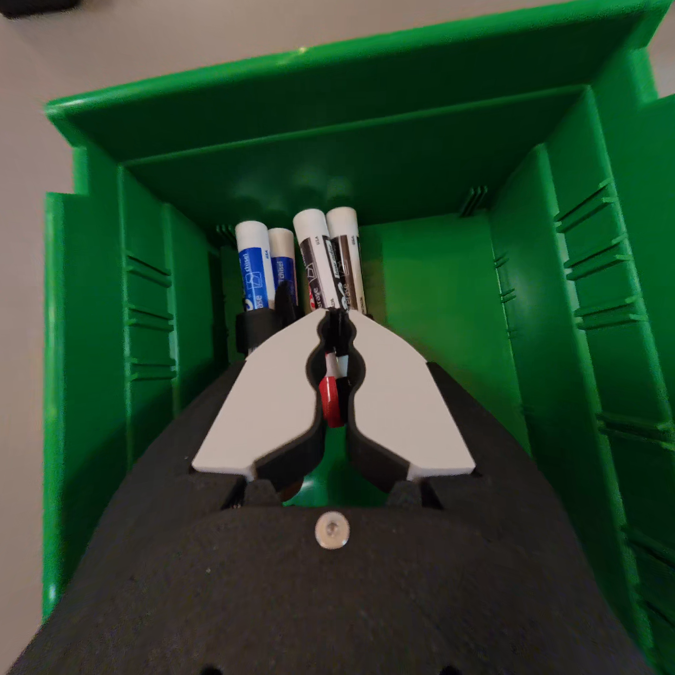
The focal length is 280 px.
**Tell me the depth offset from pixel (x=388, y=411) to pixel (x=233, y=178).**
6.3 cm

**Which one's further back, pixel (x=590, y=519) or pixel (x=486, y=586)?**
pixel (x=590, y=519)

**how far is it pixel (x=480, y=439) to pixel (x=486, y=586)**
3.2 cm

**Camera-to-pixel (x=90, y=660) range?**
3.7 cm

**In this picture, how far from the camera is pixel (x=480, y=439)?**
7.1 cm

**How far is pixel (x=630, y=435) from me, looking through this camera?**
11.2 cm

